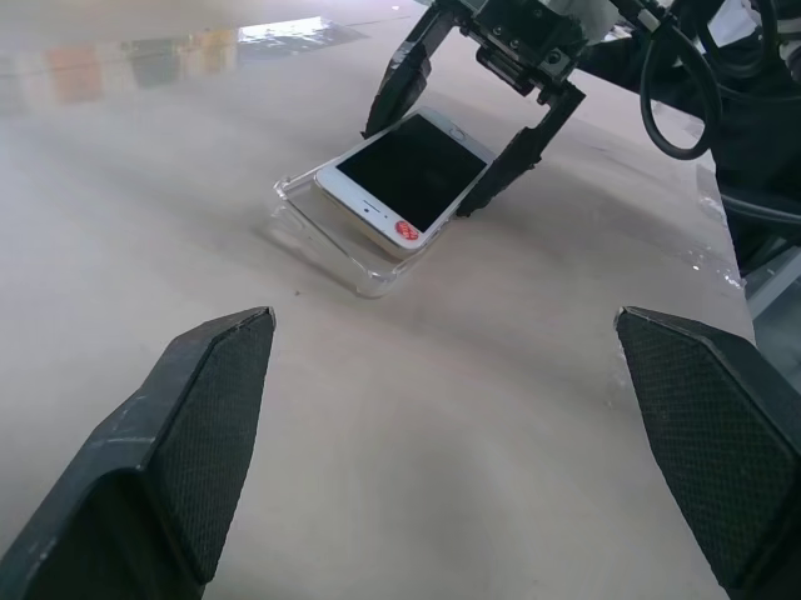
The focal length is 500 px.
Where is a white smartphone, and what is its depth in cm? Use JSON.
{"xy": [404, 180], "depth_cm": 22.8}
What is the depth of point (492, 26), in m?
0.230
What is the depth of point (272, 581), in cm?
10.0
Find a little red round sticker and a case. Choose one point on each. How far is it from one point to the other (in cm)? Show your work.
Little red round sticker: at (402, 225), depth ≈ 20.8 cm
Case: at (307, 224), depth ≈ 20.3 cm
Offset in the image plane ≈ 3.9 cm
Depth offset = 20.8 - 20.3 = 0.5 cm
Total distance = √(offset in the image plane² + depth offset²) = √(3.9² + 0.5²) = 3.9 cm
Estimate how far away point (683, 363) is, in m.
0.077
